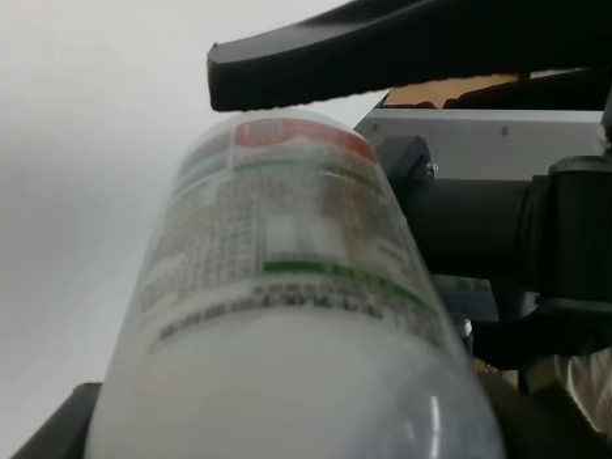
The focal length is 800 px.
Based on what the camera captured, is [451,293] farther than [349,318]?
Yes

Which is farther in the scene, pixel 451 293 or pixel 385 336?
pixel 451 293

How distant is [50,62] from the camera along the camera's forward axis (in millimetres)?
353

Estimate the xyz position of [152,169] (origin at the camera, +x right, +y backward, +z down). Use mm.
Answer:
(-81, -418, -32)

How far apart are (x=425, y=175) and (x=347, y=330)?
0.48 m

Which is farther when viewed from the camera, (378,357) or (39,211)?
(39,211)

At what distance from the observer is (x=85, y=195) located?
0.38 metres

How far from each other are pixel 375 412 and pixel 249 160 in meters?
0.06

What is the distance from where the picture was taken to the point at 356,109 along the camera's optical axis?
0.61 m

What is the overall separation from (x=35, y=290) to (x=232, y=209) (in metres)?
0.27

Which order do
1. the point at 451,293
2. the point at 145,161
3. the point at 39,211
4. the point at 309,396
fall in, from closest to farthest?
the point at 309,396, the point at 39,211, the point at 145,161, the point at 451,293

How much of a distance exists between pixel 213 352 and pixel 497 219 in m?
0.41

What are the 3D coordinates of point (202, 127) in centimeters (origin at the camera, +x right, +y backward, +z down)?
(-5.9, -44.9, -5.8)

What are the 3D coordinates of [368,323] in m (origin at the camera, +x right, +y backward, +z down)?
(0.007, -0.095, 0.011)

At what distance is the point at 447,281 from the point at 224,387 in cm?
47.3

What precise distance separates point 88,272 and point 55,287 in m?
0.02

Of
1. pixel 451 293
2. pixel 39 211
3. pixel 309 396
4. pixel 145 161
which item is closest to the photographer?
pixel 309 396

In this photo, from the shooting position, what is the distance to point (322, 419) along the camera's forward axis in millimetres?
85

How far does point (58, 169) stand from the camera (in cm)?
36.4

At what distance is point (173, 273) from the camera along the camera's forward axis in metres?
0.11

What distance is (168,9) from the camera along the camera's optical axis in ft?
1.36

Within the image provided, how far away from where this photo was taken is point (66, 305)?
378 millimetres

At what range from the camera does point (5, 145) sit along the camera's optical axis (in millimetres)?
338
